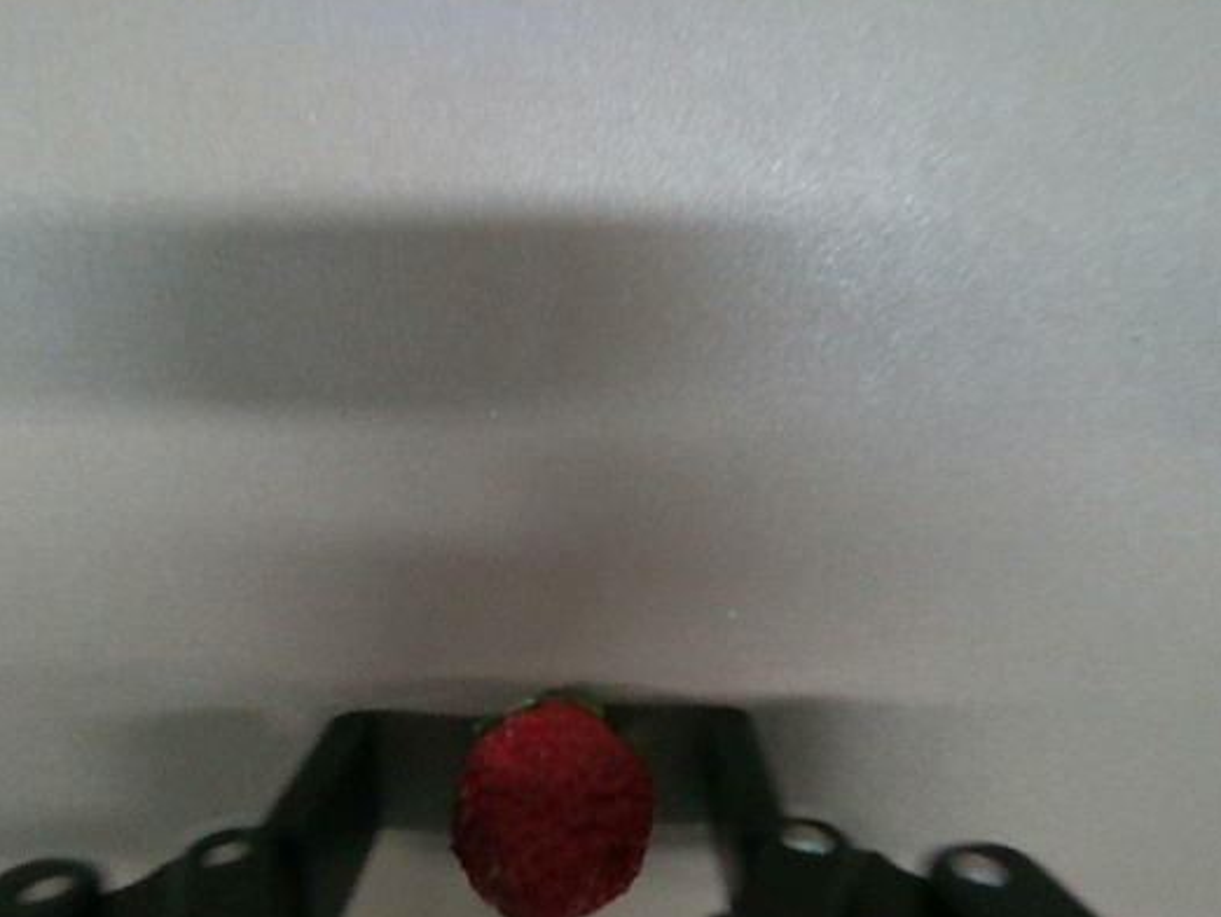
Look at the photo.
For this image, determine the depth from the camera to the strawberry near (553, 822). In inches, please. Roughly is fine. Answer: 5 inches.
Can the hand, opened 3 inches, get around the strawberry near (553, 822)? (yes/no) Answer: Yes.
